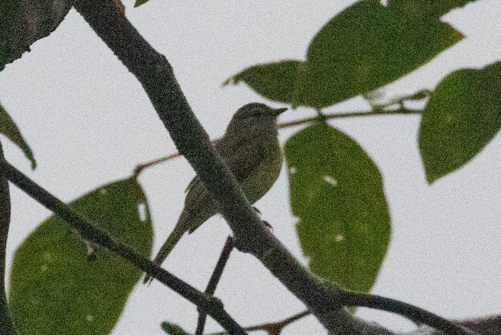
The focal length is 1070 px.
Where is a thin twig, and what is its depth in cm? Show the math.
Location: (300, 123)
Edge pixels: (135, 169), (420, 110)
Apparent size = sqrt((420 - 135)^2 + (169 - 110)^2) = 291 px
Actual size: about 13.2 cm
Distance from the camera = focal length * actual size / apparent size = 1070 * 13.2 / 291 = 48.5 cm
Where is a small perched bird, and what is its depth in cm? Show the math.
Location: (243, 163)
Edge pixels: (144, 282), (282, 109)
Apparent size = sqrt((282 - 144)^2 + (282 - 109)^2) = 221 px
Actual size: about 12.8 cm
Distance from the camera = focal length * actual size / apparent size = 1070 * 12.8 / 221 = 62.0 cm
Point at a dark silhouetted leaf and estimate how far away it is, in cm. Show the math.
Location: (337, 206)
Edge pixels: (315, 125), (361, 290)
Apparent size = sqrt((361 - 315)^2 + (290 - 125)^2) = 171 px
Actual size: about 8.0 cm
Distance from the camera = focal length * actual size / apparent size = 1070 * 8.0 / 171 = 50.1 cm
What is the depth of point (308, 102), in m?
0.483
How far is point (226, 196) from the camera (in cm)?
40.7
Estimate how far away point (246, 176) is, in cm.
59.1
